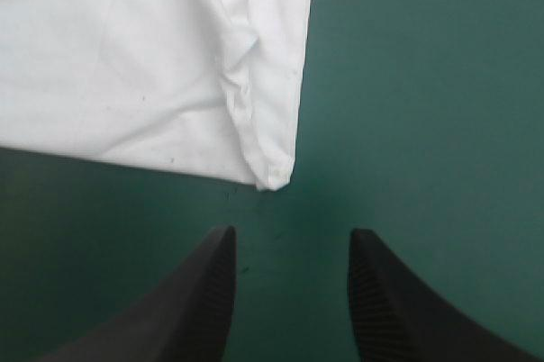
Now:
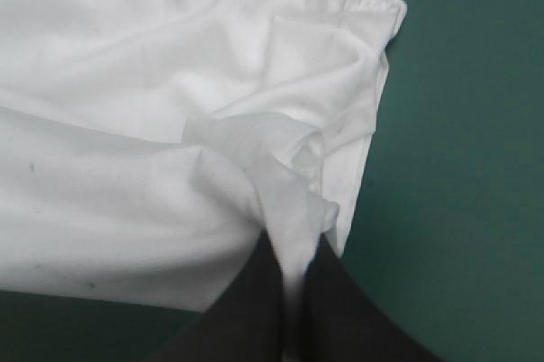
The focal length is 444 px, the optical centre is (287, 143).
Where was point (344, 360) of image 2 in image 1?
on the gripper
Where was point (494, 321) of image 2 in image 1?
[380, 113]
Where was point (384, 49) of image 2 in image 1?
out of view
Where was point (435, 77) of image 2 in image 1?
out of view
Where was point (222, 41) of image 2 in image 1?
out of view
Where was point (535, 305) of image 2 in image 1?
[409, 98]
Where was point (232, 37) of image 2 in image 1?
out of view
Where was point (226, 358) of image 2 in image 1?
on the gripper
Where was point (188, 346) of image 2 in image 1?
on the gripper
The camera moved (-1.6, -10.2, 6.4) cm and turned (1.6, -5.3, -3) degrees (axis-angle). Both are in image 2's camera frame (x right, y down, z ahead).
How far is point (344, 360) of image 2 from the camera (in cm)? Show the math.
Match in image 1: it moves with the camera, so can't triangulate
Depth by eye ≈ 6.4 cm
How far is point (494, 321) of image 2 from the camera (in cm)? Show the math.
Match in image 1: (380, 113)
Lens distortion: small
Corrected for the turn = (380, 113) rotated by (-1.6, 5.3, 3) degrees = (425, 131)
Parallax in y = 131 - 321 = -190 px
Pixels from centre = 131 - 143 = -12 px
Depth = (focal length × move down - pixels from centre × move ahead) / parallax = (444 × (-10.2) - (-12) × 6.4) / (-190) = (-4528.8 - (-76.8)) / (-190) = -4452 / (-190) = 23.4 cm
